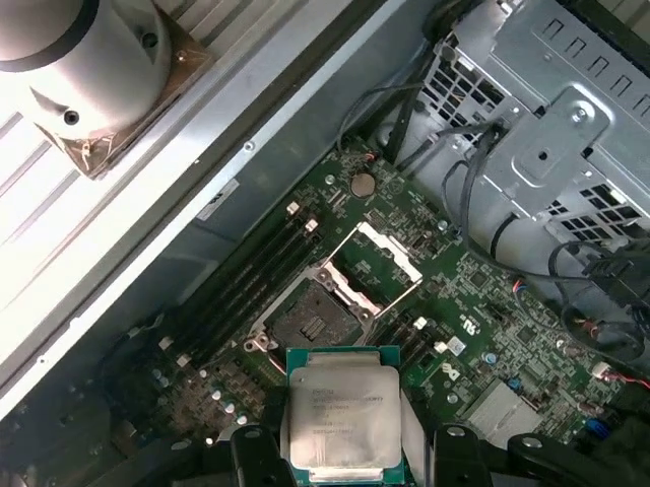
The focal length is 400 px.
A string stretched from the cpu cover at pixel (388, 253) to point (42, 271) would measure 12 inches.
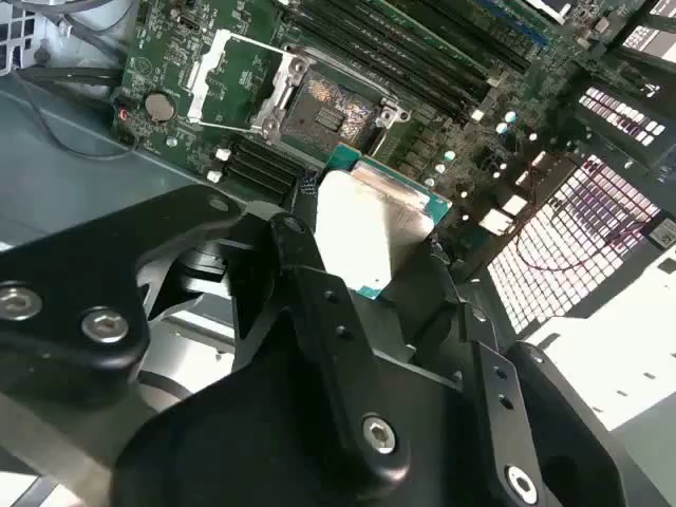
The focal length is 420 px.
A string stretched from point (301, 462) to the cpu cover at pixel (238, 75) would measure 11 inches.
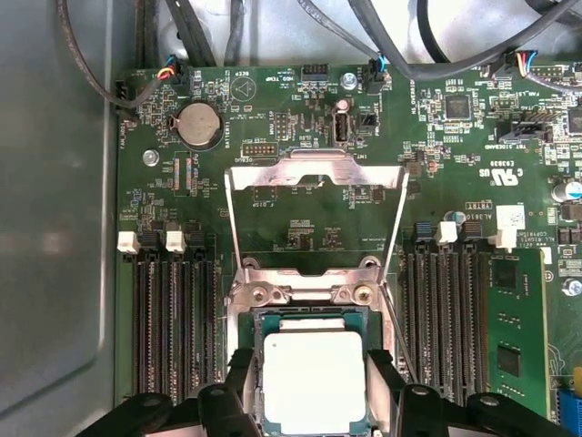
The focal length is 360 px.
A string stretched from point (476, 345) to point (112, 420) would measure 6 inches.
